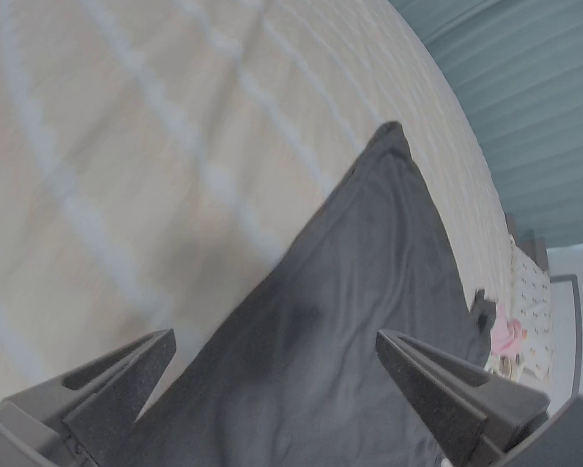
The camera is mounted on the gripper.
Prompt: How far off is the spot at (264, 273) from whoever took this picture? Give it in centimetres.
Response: 13.6 cm

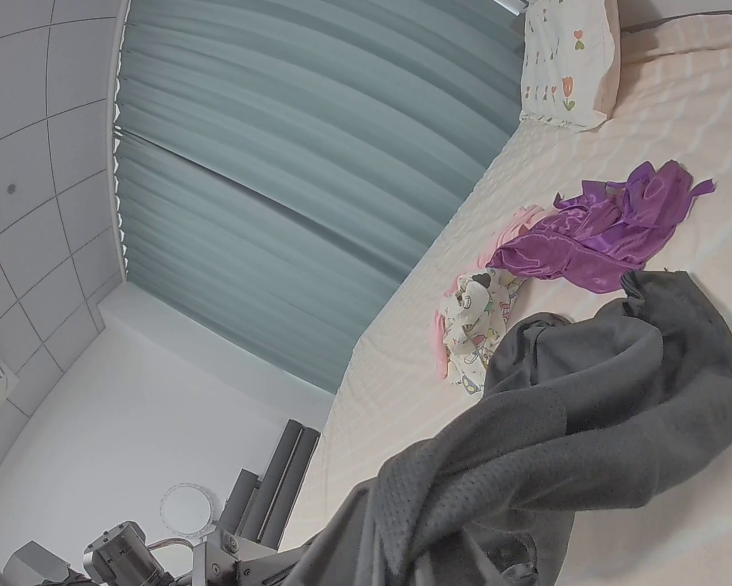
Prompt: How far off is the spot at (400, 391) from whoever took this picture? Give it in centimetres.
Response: 82.4 cm

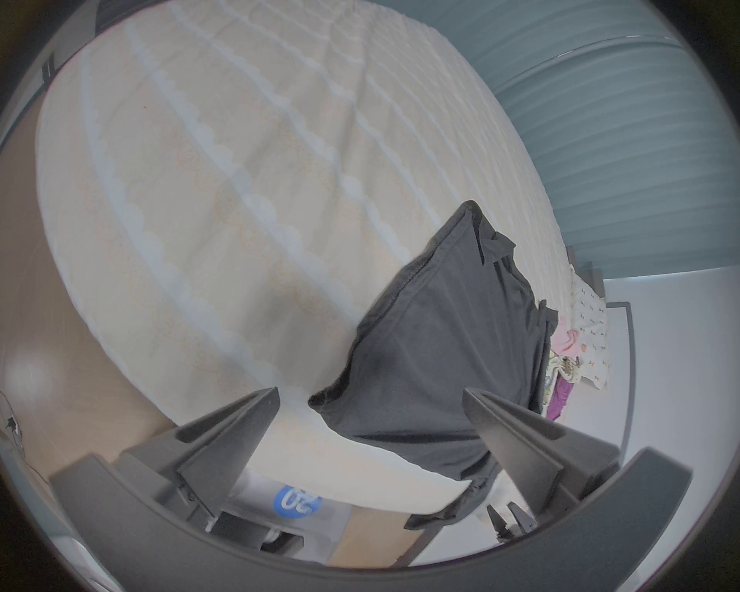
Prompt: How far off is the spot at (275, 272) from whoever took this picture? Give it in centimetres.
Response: 12.8 cm

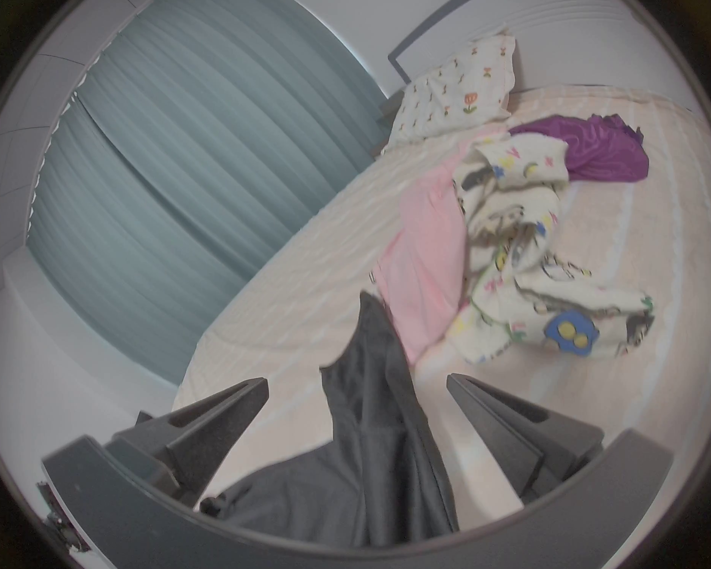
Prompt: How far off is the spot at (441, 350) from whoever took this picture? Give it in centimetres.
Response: 17.1 cm

